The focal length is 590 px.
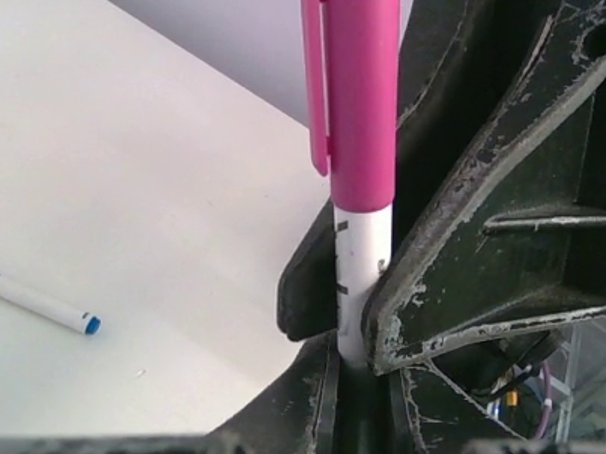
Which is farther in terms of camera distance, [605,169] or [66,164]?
[66,164]

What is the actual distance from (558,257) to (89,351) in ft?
1.322

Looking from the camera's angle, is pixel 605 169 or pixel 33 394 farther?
pixel 33 394

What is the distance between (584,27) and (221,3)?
80.1 centimetres

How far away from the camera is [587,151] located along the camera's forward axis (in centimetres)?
13.6

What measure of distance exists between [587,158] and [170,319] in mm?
423

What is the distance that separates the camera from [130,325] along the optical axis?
1.605 feet

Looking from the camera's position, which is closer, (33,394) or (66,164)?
(33,394)

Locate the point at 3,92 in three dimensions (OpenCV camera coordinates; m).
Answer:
(-0.305, -0.137, 0.644)

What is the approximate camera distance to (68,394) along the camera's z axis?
42.9 cm

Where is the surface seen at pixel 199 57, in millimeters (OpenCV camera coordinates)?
(-151, -250, 906)

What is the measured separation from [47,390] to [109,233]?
6.55 inches

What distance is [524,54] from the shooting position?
13.8 cm

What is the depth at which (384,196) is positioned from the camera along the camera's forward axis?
0.305 feet

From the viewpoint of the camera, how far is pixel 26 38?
0.728 m

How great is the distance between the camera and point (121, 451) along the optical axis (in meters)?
0.036

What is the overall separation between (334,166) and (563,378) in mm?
656

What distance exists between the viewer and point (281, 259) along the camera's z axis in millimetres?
609

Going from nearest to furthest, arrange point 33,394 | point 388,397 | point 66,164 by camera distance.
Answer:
point 388,397, point 33,394, point 66,164

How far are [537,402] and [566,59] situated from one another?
0.552 metres

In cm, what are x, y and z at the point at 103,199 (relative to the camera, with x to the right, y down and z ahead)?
(-18.8, -2.5, 58.1)

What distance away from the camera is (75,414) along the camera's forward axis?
42.1cm

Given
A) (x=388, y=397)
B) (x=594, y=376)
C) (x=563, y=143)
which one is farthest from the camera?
(x=594, y=376)
